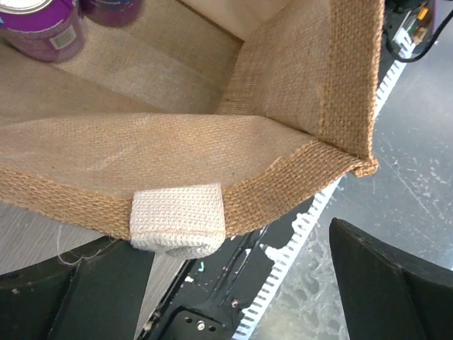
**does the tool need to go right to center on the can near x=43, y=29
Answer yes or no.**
No

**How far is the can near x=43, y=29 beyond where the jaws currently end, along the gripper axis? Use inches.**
Projected onto the approach axis, the distance from the fingertips to the can near x=43, y=29 comes to 4.7 in.

